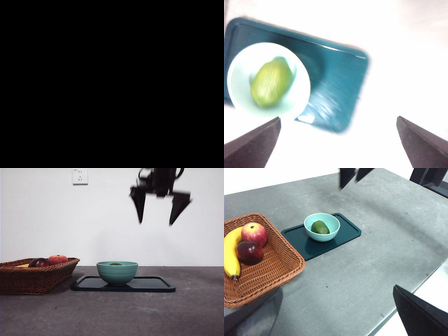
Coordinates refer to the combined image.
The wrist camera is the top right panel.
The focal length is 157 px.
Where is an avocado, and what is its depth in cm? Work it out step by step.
Position in the image: (271, 83)
Edge pixels: (255, 103), (286, 62)
Apparent size = sqrt((286 - 255)^2 + (103 - 62)^2) = 51 px
True size ≈ 7.9 cm
Distance = focal length * true size / apparent size = 157 * 7.9 / 51 = 24.3 cm
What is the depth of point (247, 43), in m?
0.28
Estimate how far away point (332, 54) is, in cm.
27.9
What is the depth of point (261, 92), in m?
0.23
